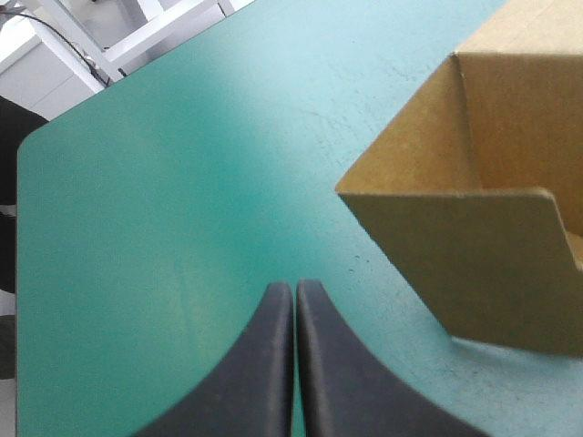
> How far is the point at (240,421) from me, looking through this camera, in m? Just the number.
0.061
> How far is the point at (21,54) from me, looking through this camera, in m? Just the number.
1.293
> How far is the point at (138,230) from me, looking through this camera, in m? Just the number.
0.507
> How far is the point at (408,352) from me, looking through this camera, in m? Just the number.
0.346
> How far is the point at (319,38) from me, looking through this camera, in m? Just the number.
0.564
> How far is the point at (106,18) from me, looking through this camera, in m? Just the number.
2.362
